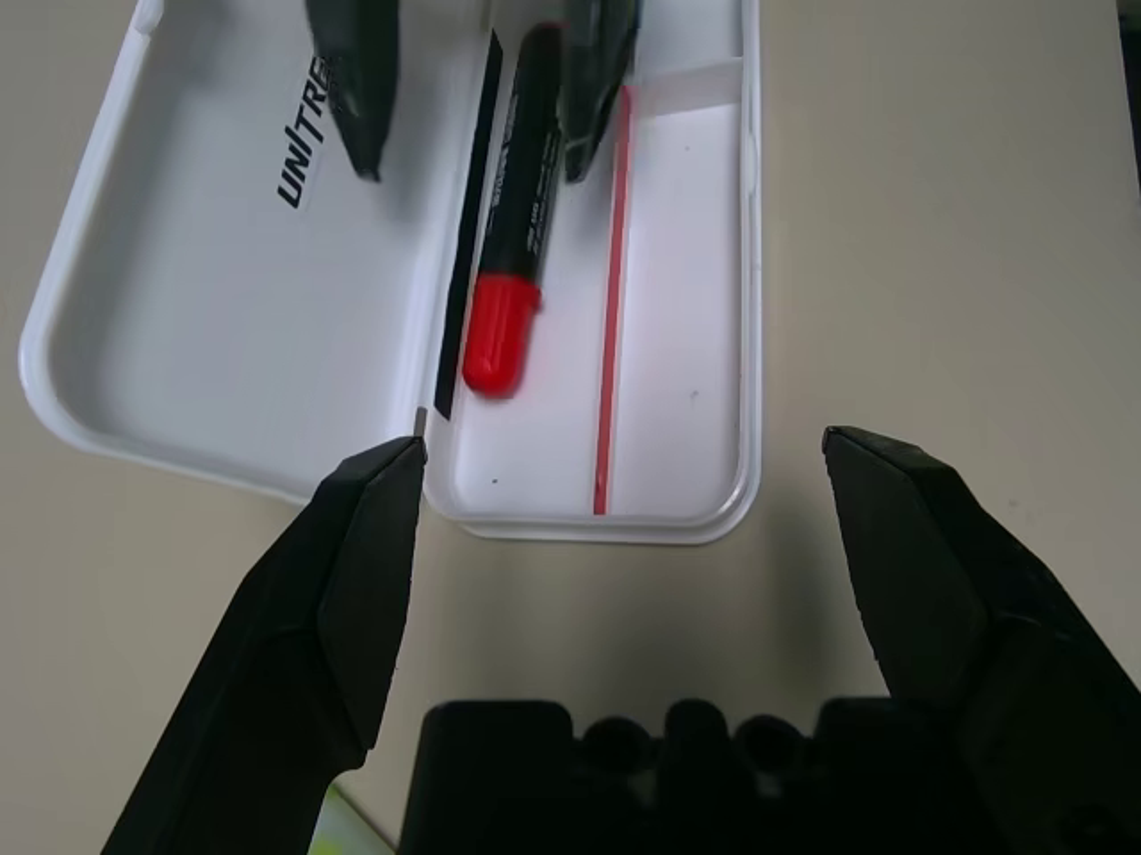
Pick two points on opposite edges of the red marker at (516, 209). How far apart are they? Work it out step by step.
Actual span ≈ 1.7 cm
Edge pixels: (491, 205), (549, 216)
Span in the image = sqrt((549 - 491)^2 + (216 - 205)^2) = 59 px
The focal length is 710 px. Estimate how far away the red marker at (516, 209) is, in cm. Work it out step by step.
Distance = focal length * actual span / span in the image = 710 * 1.7 / 59 = 20.5 cm
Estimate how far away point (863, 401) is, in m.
0.170
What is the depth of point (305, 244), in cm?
17.5
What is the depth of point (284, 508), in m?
0.206
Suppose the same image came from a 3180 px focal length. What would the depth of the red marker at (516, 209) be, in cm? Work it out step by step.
Distance = focal length * actual span / span in the image = 3180 * 1.7 / 59 = 91.6 cm
